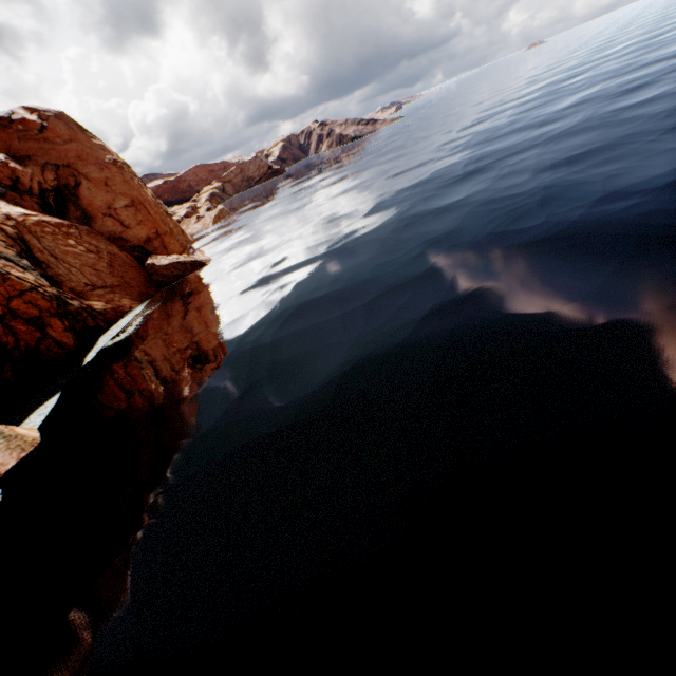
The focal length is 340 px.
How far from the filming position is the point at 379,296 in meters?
15.6

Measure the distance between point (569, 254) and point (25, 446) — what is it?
24.7 metres

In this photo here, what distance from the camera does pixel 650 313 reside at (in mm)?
9164

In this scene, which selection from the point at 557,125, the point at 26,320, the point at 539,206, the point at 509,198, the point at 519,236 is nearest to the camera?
the point at 519,236

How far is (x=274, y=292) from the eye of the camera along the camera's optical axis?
69.2 ft

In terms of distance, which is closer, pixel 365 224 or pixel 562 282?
pixel 562 282

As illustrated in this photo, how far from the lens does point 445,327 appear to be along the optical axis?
11812 mm

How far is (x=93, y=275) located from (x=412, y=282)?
2845cm

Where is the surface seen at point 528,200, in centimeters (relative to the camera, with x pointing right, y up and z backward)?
(1045, 756, -1853)

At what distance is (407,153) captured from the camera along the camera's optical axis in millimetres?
48531

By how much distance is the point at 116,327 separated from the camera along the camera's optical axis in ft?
88.2

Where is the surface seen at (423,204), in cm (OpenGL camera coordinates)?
(630, 991, -2506)

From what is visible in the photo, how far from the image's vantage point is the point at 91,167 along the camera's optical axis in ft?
122

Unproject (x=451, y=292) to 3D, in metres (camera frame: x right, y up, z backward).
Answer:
(4.59, 1.86, -13.67)

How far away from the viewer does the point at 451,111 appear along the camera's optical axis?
7700cm

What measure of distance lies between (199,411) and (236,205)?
73274 mm

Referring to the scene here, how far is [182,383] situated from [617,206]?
67.5 ft

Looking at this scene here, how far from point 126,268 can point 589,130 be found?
40.6 meters

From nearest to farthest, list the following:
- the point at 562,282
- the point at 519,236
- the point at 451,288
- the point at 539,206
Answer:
the point at 562,282, the point at 451,288, the point at 519,236, the point at 539,206

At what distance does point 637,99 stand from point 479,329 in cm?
3222

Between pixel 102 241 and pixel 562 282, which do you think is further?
pixel 102 241

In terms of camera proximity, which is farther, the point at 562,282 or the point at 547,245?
the point at 547,245

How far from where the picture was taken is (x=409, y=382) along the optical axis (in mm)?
10211
